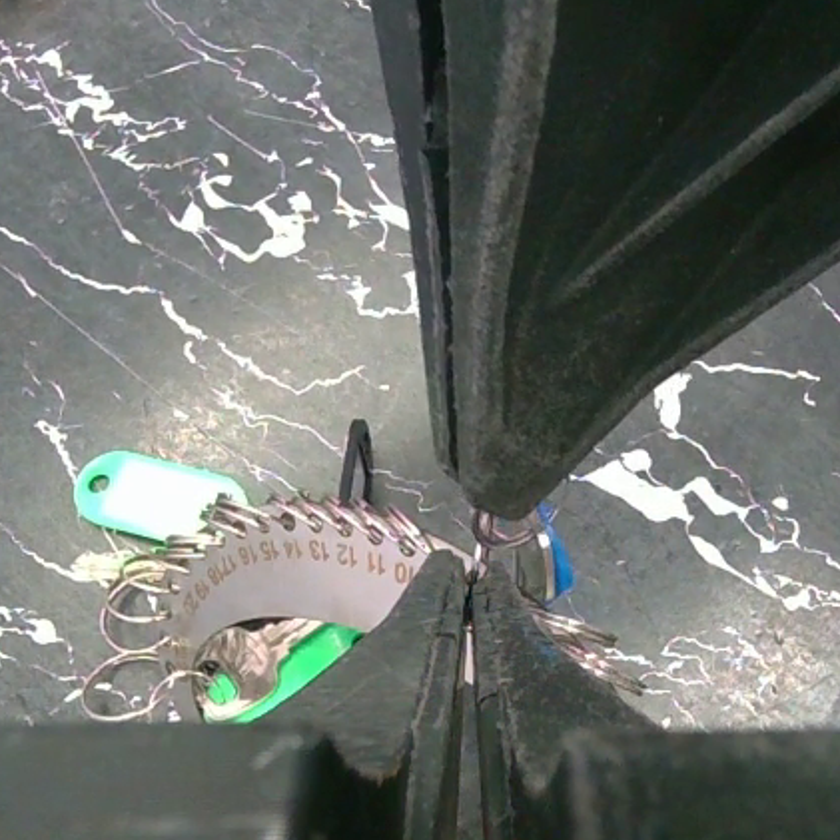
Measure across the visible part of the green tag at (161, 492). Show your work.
Real size ≈ 2.2 cm
Edges: (149, 540), (169, 462)
Size in pixels = √((169 − 149)² + (540 − 462)²) = 81 px
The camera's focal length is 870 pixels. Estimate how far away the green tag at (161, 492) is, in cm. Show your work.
Distance = focal length × real size ÷ size in pixels = 870 × 2.2 ÷ 81 = 23.6 cm
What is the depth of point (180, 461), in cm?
24.4
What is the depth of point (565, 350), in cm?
10.8
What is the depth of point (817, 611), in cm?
24.0
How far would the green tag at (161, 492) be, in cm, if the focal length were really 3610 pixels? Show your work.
Distance = focal length × real size ÷ size in pixels = 3610 × 2.2 ÷ 81 = 98.0 cm
